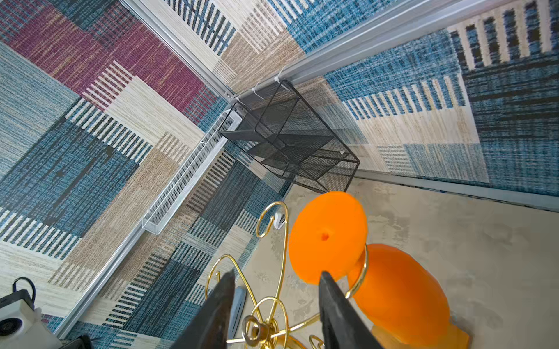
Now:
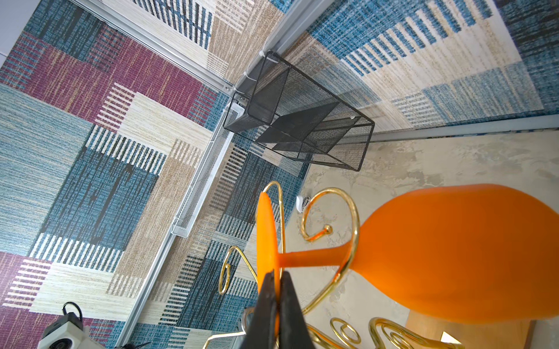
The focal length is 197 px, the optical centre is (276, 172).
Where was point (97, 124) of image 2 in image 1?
[84, 97]
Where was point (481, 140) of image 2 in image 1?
[443, 196]
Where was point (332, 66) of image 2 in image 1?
[333, 105]
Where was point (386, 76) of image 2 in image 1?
[377, 126]
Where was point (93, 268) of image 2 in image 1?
[40, 251]
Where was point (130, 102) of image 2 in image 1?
[126, 84]
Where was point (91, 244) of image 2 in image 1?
[44, 224]
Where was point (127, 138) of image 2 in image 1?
[113, 119]
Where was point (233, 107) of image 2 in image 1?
[231, 114]
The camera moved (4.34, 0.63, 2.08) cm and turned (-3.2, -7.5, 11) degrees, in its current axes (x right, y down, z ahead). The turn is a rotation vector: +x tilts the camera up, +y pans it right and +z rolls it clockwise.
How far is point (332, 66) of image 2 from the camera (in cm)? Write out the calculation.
Match in image 1: (333, 105)
Lens distortion: small, but non-square pixels can throw off triangulation
Depth ≈ 42.9 cm
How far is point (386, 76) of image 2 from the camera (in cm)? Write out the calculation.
Match in image 1: (377, 126)
Lens distortion: small, but non-square pixels can throw off triangulation
Depth ≈ 39.1 cm
